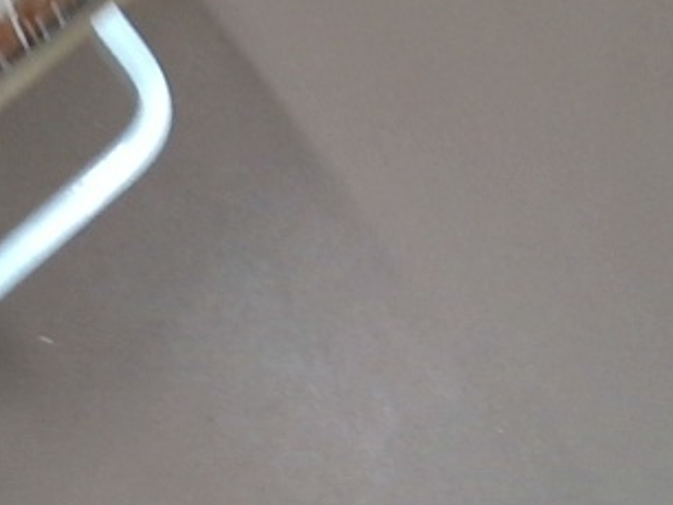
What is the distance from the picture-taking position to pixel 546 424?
0.412 meters

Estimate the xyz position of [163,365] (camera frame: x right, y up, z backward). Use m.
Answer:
(-0.070, -0.046, -0.338)

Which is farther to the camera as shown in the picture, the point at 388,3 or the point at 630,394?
the point at 630,394

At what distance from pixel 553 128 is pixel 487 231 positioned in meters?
0.057

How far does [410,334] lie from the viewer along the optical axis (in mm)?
381

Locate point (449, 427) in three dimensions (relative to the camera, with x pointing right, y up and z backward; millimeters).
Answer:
(50, -80, -391)

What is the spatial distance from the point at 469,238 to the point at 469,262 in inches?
0.42

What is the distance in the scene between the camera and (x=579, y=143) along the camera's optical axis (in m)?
0.411

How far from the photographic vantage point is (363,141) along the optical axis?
369 millimetres

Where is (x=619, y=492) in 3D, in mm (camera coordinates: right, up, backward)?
(137, -118, -430)

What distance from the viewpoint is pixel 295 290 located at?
35.9 cm

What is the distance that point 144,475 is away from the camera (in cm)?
33.7

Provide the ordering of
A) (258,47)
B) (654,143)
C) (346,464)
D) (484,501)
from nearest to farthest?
1. (258,47)
2. (346,464)
3. (484,501)
4. (654,143)

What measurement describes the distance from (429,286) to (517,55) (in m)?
0.110

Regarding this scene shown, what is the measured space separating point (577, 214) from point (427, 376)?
10.4 centimetres

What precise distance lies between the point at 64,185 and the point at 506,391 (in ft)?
0.719

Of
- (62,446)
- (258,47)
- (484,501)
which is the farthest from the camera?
(484,501)

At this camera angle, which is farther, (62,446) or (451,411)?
(451,411)

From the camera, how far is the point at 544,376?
41.0cm

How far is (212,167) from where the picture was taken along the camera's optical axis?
343 mm

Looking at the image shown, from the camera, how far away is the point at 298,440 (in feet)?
1.189

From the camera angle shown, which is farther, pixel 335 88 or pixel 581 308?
pixel 581 308

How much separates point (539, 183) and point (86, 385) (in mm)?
221
